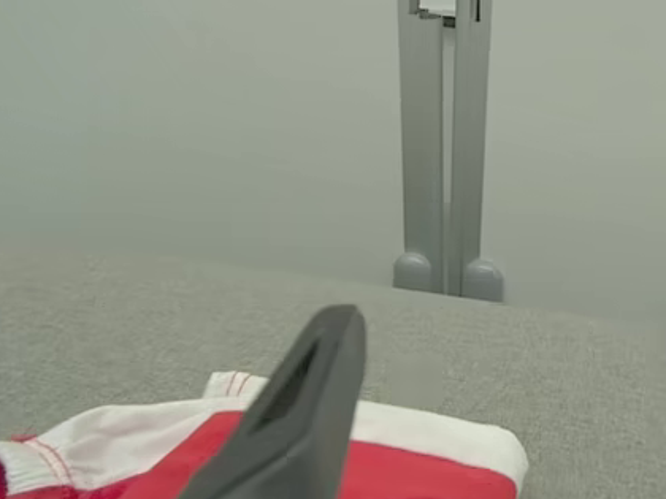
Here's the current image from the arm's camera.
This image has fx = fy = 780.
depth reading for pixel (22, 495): 0.236 m.
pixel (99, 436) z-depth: 0.261 m.
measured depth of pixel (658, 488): 0.288 m.
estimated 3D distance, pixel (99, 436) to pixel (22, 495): 0.030 m.
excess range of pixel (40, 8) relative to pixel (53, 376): 0.420 m.
